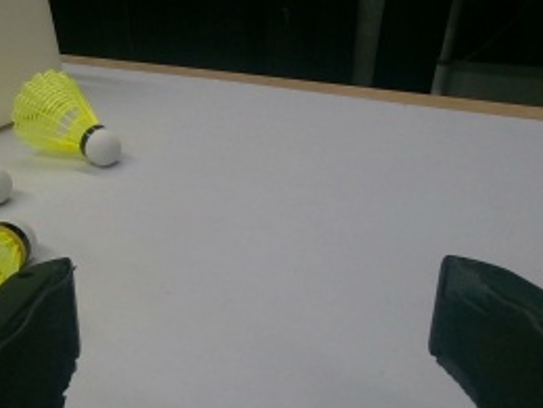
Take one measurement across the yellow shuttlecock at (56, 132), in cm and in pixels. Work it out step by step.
Physical size ≈ 5.5 cm
Opposite edges: (36, 148), (91, 107)
Size in pixels = √((91 - 36)² + (148 - 107)²) = 69 px
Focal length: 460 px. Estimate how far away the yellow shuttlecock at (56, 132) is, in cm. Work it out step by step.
Depth = focal length × physical size / size in pixels = 460 × 5.5 / 69 = 36.7 cm
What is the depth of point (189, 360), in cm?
18.5
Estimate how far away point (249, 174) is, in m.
0.318
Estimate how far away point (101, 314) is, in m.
0.210
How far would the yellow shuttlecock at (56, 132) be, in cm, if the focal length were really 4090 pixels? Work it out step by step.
Depth = focal length × physical size / size in pixels = 4090 × 5.5 / 69 = 326.0 cm
